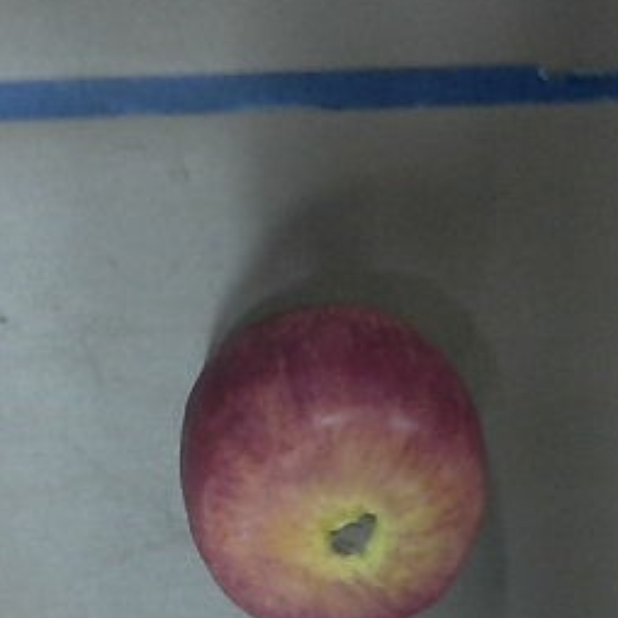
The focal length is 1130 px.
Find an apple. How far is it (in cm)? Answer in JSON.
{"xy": [332, 424], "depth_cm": 24.4}
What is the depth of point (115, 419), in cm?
31.2
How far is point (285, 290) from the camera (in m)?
0.302
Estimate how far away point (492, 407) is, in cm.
31.1
